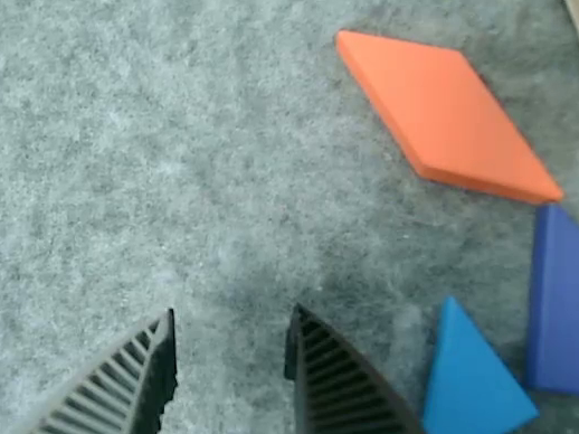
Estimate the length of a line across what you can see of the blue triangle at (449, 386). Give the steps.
True size: about 2.2 cm
Endpoints: (424, 405), (496, 353)
Apparent size = sqrt((496 - 424)^2 + (405 - 353)^2) = 89 px
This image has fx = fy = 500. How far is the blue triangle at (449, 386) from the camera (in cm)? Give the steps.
Distance from the camera = focal length * true size / apparent size = 500 * 2.2 / 89 = 12.4 cm
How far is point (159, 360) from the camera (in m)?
0.113
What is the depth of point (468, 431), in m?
0.125
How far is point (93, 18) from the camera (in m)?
0.177
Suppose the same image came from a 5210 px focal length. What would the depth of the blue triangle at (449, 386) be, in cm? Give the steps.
Distance from the camera = focal length * true size / apparent size = 5210 * 2.2 / 89 = 128.8 cm
